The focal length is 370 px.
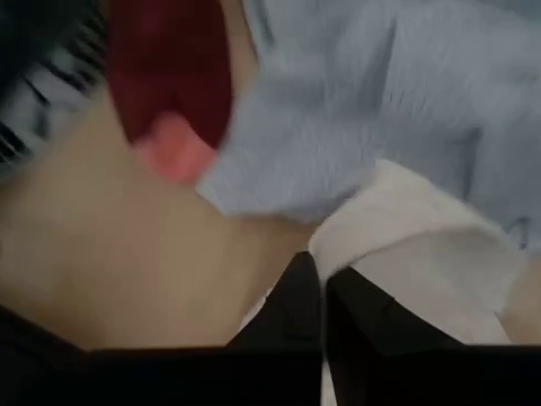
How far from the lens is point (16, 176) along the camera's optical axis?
22.6cm

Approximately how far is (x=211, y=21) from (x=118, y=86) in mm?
61

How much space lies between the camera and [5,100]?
19.8 cm

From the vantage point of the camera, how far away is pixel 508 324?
228mm

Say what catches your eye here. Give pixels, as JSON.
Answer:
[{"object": "light blue cloth", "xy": [398, 124]}, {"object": "white garment", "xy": [419, 254]}]

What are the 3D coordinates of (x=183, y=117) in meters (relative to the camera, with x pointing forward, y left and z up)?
(0.204, 0.048, 0.047)

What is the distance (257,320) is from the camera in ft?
0.217

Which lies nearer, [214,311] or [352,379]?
[352,379]

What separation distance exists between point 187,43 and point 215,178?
0.075 metres

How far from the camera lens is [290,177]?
189 millimetres

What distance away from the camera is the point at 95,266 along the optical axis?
0.231 m

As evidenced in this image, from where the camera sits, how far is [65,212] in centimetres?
22.9

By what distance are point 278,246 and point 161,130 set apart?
9.7 centimetres

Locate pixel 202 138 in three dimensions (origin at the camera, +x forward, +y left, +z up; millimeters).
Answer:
(209, 38, 37)

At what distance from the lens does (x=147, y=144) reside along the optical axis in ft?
0.678

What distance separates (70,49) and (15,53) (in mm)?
25

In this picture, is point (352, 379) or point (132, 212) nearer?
point (352, 379)
